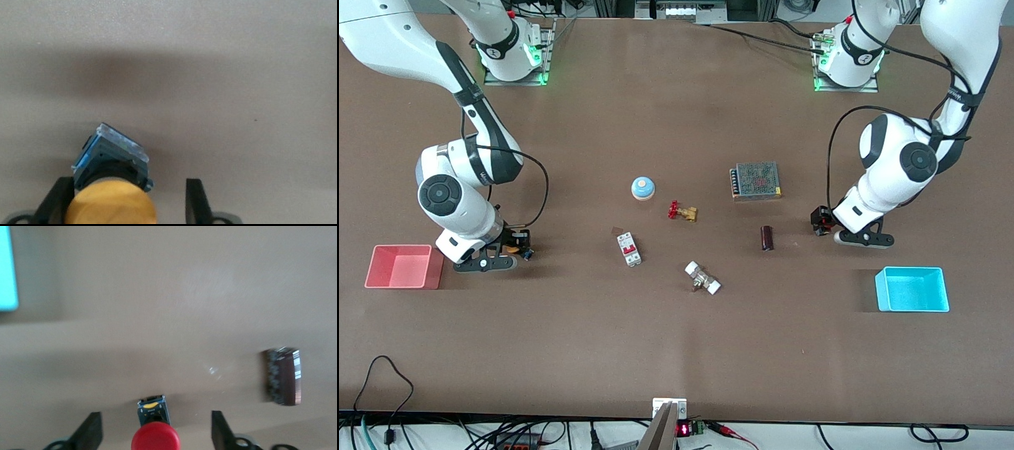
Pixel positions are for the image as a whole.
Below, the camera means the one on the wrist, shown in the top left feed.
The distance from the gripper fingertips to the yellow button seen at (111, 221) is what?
I estimate 4.1 centimetres.

